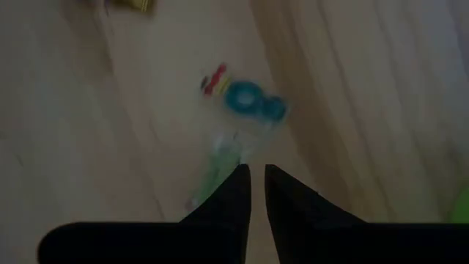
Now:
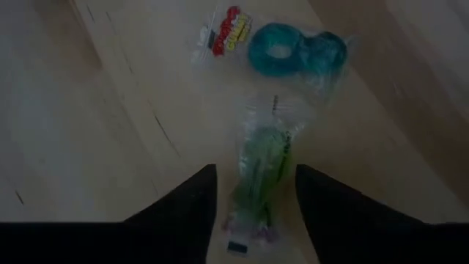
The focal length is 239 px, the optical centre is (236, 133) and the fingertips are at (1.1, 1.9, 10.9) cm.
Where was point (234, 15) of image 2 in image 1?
[222, 73]
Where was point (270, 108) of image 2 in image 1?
[231, 137]
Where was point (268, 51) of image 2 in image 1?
[238, 99]
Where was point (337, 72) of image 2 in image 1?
[276, 124]
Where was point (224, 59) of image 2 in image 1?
[210, 97]
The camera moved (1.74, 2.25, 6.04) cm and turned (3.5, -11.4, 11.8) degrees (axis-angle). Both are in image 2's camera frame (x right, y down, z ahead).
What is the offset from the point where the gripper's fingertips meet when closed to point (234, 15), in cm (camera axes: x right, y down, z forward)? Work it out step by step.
In image 1: (222, 73)
Lens distortion: small
With the camera's turn undone = (222, 73) rotated by (-3.5, 11.4, -11.8) degrees = (259, 87)
Disparity in y = 87 − 15 = 72 px
Pixels from centre = 87 − 133 = -46 px
Depth = (focal length × move down − pixels from centre × move ahead) ÷ disparity = (239 × 2.25 − (-46) × 6.04) ÷ 72 = (537.75 − (-277.84)) ÷ 72 = 815.59 ÷ 72 = 11.3 cm
Right of the camera = (x − centre x) × depth ÷ focal length = (234 − 236) × 11.3 ÷ 239 = -0.1 cm
Down from the camera = (y − centre y) × depth ÷ focal length = (15 − 133) × 11.3 ÷ 239 = -5.6 cm
Offset = (right, down, depth) − fingertips = (-0.1, -5.6, 11.3) − (1.1, 1.9, 10.9) = (-1.2, -7.5, 0.4) cm
If I closed now, would that point be between the fingertips? no
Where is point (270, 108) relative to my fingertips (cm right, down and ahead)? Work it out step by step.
In image 1: (231, 137)
Lens distortion: small
With the camera's turn undone = (231, 137) rotated by (-3.5, 11.4, -11.8) degrees = (281, 148)
Disparity in y = 148 − 108 = 40 px
Pixels from centre = 148 − 133 = 15 px
Depth = (focal length × move down − pixels from centre × move ahead) ÷ disparity = (239 × 2.25 − 15 × 6.04) ÷ 40 = (537.75 − 90.6) ÷ 40 = 447.15 ÷ 40 = 11.2 cm
Right of the camera = (x − centre x) × depth ÷ focal length = (270 − 236) × 11.2 ÷ 239 = 1.6 cm
Down from the camera = (y − centre y) × depth ÷ focal length = (108 − 133) × 11.2 ÷ 239 = -1.2 cm
Offset = (right, down, depth) − fingertips = (1.6, -1.2, 11.2) − (1.1, 1.9, 10.9) = (0.5, -3.1, 0.3) cm
If I closed now, would that point be between the fingertips? no
